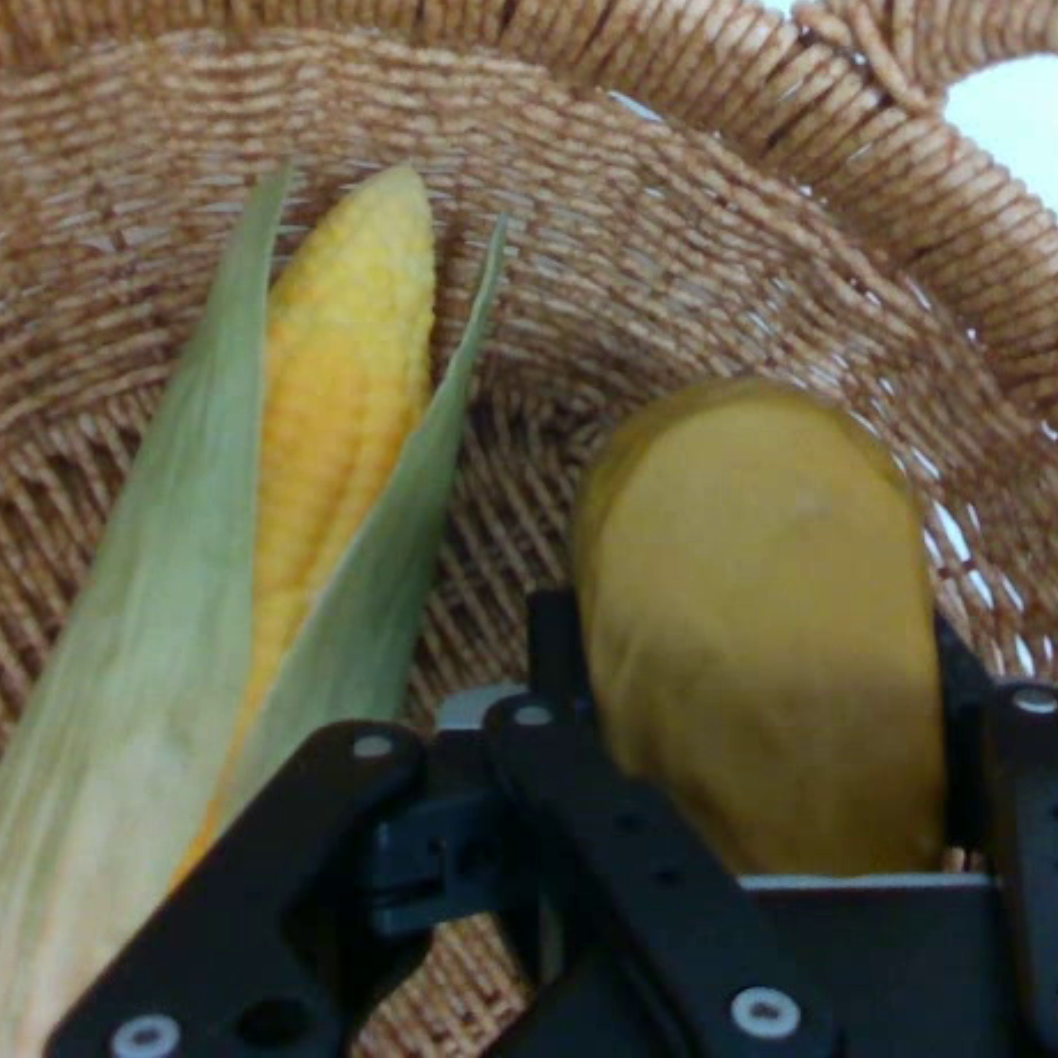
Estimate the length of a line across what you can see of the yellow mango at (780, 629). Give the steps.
Physical size ≈ 4.0 cm
Edge pixels: (586, 649), (931, 615)
Size in the image = √((931 - 586)² + (649 - 615)²) = 347 px
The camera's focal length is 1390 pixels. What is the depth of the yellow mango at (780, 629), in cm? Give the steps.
Depth = focal length × physical size / size in the image = 1390 × 4.0 / 347 = 16.0 cm
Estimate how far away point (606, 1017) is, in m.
0.102
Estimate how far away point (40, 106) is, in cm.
19.8
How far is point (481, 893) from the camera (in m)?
0.144
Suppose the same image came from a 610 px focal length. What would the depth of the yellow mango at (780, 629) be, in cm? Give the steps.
Depth = focal length × physical size / size in the image = 610 × 4.0 / 347 = 7.0 cm
